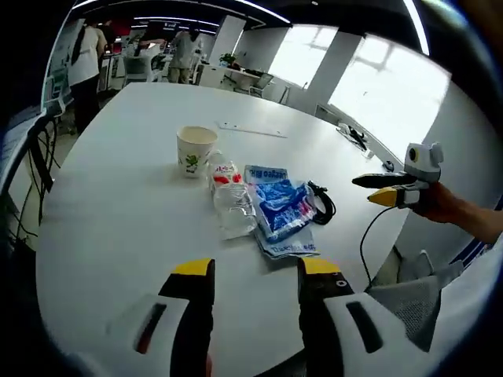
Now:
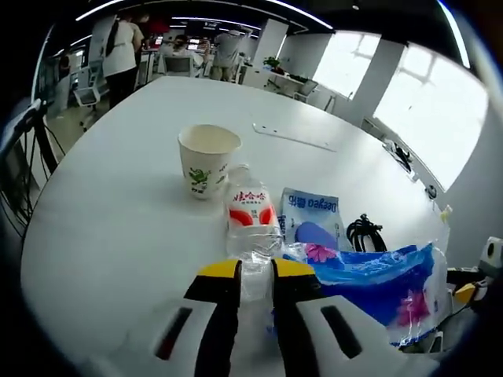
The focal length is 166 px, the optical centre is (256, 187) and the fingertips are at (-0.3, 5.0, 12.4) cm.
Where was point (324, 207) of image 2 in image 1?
[276, 176]
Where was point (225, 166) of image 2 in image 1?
[208, 152]
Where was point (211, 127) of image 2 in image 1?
[196, 127]
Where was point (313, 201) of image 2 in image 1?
[267, 172]
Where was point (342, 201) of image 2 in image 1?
[292, 173]
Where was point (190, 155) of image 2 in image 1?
[186, 146]
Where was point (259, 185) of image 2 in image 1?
[230, 163]
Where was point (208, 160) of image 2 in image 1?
[199, 148]
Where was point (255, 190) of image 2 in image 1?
[228, 165]
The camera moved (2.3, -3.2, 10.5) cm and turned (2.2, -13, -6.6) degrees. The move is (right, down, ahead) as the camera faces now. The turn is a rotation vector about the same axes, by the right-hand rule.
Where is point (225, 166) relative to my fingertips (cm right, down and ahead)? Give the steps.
Match in image 1: (208, 152)
Lens distortion: too large to triangulate
Depth by eye ≈ 18.4 cm
Right of the camera ≈ -3.6 cm
Down from the camera ≈ -2.4 cm
Offset = (right, down, depth) - fingertips = (-3.6, -2.4, 18.4) - (-0.3, 5.0, 12.4) = (-3.3, -7.4, 6.0) cm
If I closed now, would that point be between the fingertips? no
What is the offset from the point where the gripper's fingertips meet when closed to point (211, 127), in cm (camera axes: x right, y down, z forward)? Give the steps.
Match in image 1: (196, 127)
Lens distortion: too large to triangulate
Depth by eye ≈ 19.8 cm
Right of the camera ≈ -5.8 cm
Down from the camera ≈ -7.6 cm
Offset = (right, down, depth) - fingertips = (-5.8, -7.6, 19.8) - (-0.3, 5.0, 12.4) = (-5.5, -12.6, 7.4) cm
If I closed now, would that point be between the fingertips? no
